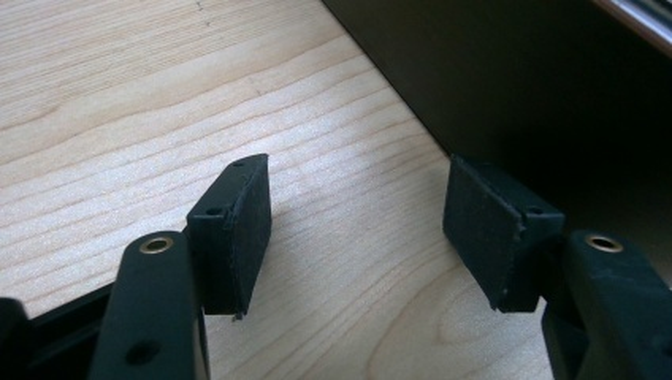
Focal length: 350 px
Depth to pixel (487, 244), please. 7.5 centimetres
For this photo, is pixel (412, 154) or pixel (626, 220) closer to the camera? pixel (626, 220)
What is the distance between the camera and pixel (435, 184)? 11.2 centimetres
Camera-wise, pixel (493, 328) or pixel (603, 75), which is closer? pixel (603, 75)
